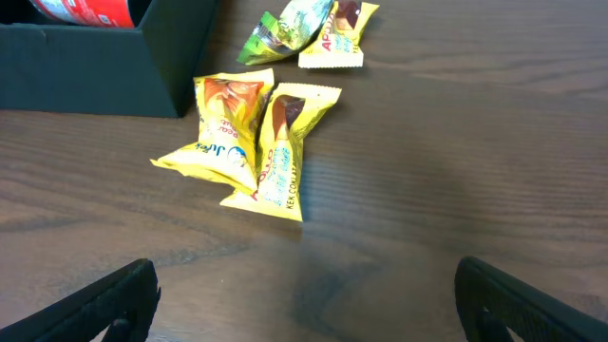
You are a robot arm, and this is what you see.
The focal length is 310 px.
If the can near (x=104, y=13) is struck on the side facing away from the green packet near (x=279, y=37), which way does it get knocked from the camera's view, left or right?

right

To increase the gap between the can near (x=104, y=13) and the green packet near (x=279, y=37) by moving only the can near (x=104, y=13), do I sweep it left or right in the image?

left

